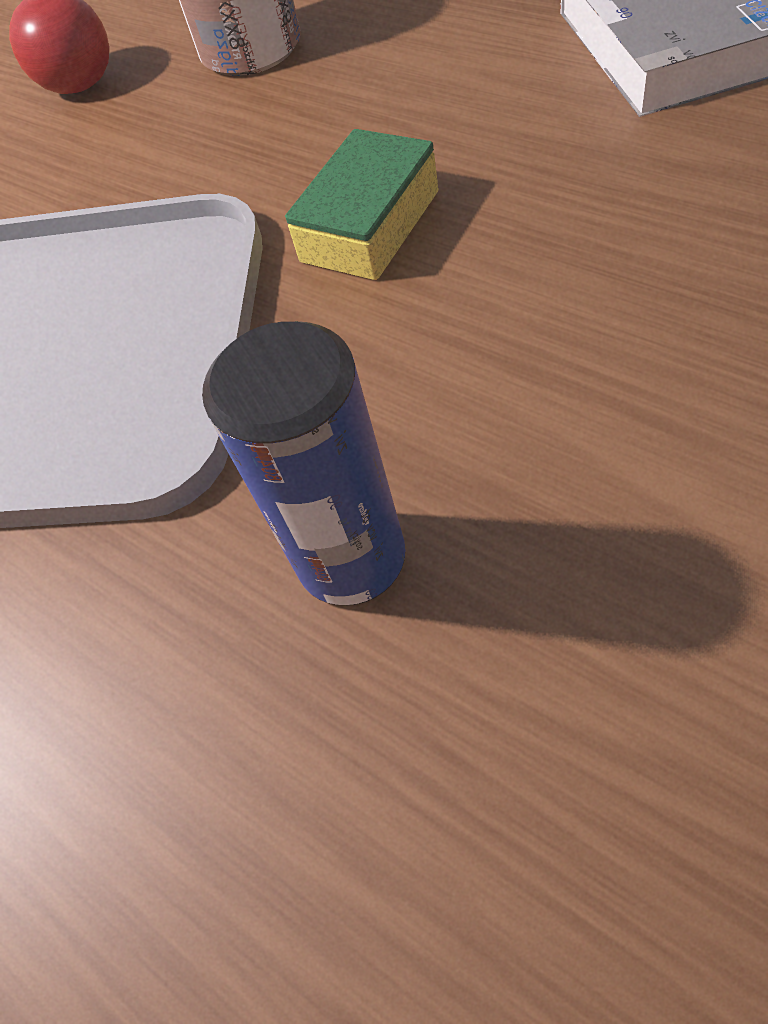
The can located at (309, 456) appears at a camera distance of 259 mm.
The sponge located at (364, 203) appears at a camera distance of 454 mm.
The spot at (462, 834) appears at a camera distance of 301 mm.
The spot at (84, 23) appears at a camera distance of 600 mm.
